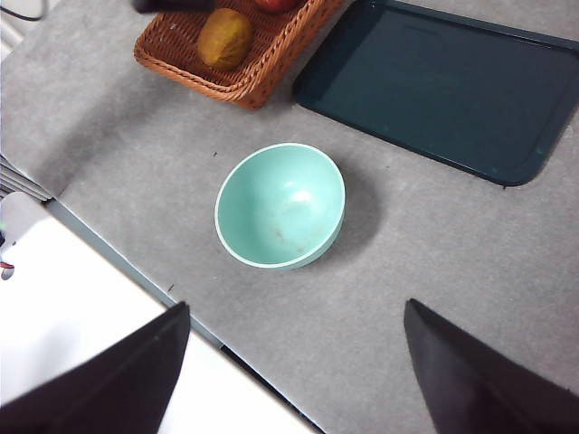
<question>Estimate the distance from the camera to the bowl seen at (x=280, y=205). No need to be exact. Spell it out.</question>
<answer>Sixteen inches.</answer>
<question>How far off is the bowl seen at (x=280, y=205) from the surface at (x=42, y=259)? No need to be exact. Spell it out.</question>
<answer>Twelve inches.</answer>
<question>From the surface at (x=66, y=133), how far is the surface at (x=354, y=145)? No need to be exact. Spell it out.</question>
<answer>Sixteen inches.</answer>
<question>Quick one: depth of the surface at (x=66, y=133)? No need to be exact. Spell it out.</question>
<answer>Twenty-two inches.</answer>
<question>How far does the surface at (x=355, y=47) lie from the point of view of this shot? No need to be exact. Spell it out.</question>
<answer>Eighteen inches.</answer>
